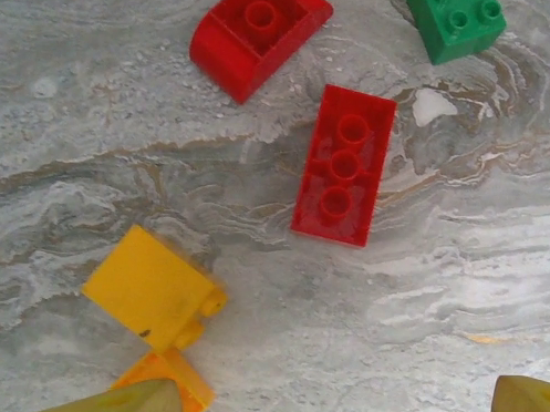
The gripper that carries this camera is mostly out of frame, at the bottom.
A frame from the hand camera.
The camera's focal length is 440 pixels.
claw alignment to the green brick near (457, 11): Right: 54 mm, then up: 80 mm
offset from gripper axis to the red lego near (265, 19): Left: 31 mm, then up: 77 mm
L/R of the yellow brick near (147, 287) w.r.t. gripper: Left
gripper advance needed to reach the green brick near (457, 11): 149 mm
the yellow brick near (147, 287) forward separation from the gripper tips along the gripper's pointing direction: 68 mm
